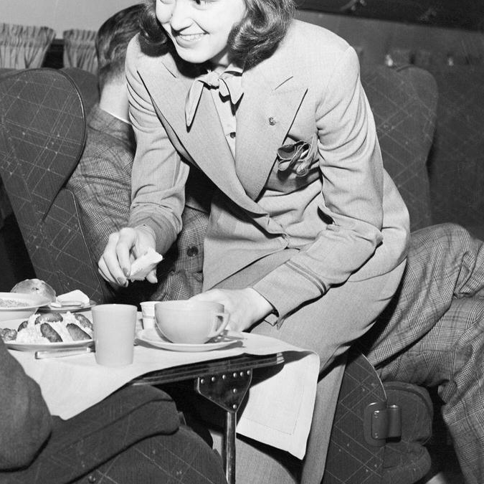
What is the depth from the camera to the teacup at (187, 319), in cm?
162.6
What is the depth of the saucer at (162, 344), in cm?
165.0
